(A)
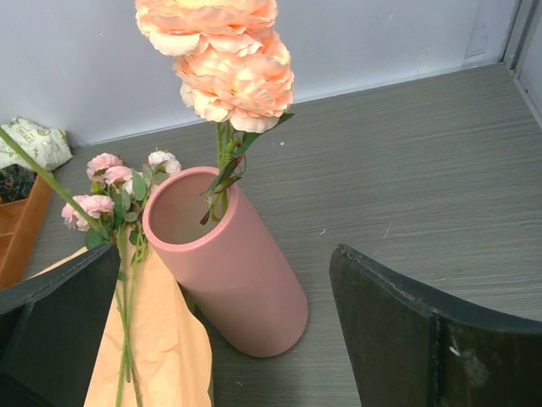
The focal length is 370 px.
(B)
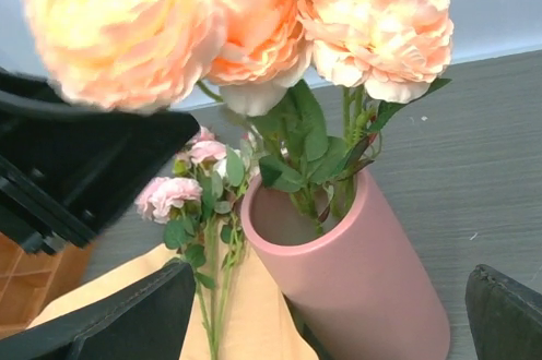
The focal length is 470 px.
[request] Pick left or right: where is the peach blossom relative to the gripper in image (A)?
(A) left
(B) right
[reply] (A)
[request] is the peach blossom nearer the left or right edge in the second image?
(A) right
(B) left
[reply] (A)
